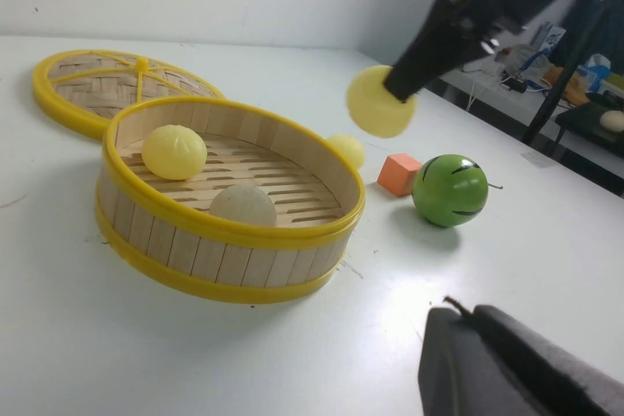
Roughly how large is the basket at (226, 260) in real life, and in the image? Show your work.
True span ~ 19.7 cm
Edge pixels: (101, 170), (351, 232)
Span in pixels = sqrt((351 - 101)**2 + (232 - 170)**2) = 258 px
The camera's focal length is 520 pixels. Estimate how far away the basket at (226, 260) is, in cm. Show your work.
Depth = focal length * true span / span in pixels = 520 * 19.7 / 258 = 39.7 cm
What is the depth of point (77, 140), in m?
0.510
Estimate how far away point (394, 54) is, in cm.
123.6
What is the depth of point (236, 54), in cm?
87.9
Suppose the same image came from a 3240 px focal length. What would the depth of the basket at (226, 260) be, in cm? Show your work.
Depth = focal length * true span / span in pixels = 3240 * 19.7 / 258 = 247.4 cm
